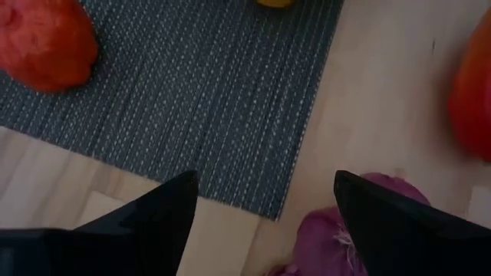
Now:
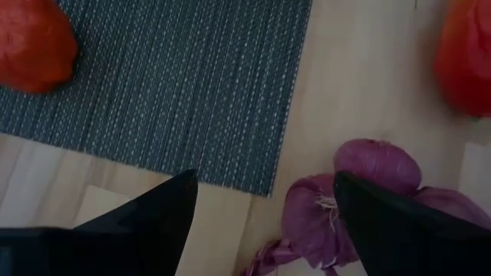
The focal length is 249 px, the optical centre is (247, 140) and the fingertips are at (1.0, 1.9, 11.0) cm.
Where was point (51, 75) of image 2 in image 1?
[69, 77]
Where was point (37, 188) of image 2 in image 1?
[40, 188]
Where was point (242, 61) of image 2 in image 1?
[262, 83]
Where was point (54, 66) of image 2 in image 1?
[73, 69]
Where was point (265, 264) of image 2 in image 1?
out of view
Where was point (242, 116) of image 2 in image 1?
[257, 137]
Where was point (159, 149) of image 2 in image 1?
[170, 162]
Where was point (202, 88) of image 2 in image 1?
[219, 105]
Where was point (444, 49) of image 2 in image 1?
[460, 94]
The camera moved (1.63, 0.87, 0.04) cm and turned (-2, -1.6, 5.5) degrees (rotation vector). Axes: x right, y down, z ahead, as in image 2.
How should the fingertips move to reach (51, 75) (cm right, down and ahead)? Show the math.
Same point in image 1: (69, 77)
Lens distortion: small
With the camera's turn undone = (69, 77) rotated by (2, 1.6, -5.5) degrees = (72, 86)
Shift in x = 72 − 51 = 21 px
Pixels from centre = 72 − 247 = -175 px
Depth = (focal length × move right − pixels from centre × move ahead) ÷ shift = (249 × 1.63 − (-175) × 0.04) ÷ 21 = (405.87 − (-7)) ÷ 21 = 412.87 ÷ 21 = 19.7 cm
Right of the camera ≈ -15.7 cm
Down from the camera ≈ -5.2 cm
From the fingertips = (right, down, depth) − fingertips = (-15.7, -5.2, 19.7) − (1.0, 1.9, 11.0) = (-16.7, -7.1, 8.7) cm
Would the fingertips close on that exact spot? no
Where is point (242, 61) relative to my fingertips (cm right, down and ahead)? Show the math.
Same point in image 1: (262, 83)
Lens distortion: small
With the camera's turn undone = (262, 83) rotated by (2, 1.6, -5.5) degrees = (263, 72)
Shift in x = 263 − 242 = 21 px
Pixels from centre = 263 − 247 = 16 px
Depth = (focal length × move right − pixels from centre × move ahead) ÷ shift = (249 × 1.63 − 16 × 0.04) ÷ 21 = (405.87 − 0.64) ÷ 21 = 405.23 ÷ 21 = 19.3 cm
Right of the camera = (x − centre x) × depth ÷ focal length = (242 − 247) × 19.3 ÷ 249 = -0.4 cm
Down from the camera = (y − centre y) × depth ÷ focal length = (61 − 140) × 19.3 ÷ 249 = -6.1 cm
From the fingertips = (right, down, depth) − fingertips = (-0.4, -6.1, 19.3) − (1.0, 1.9, 11.0) = (-1.4, -8.0, 8.3) cm
Would the fingertips close on that exact spot? no
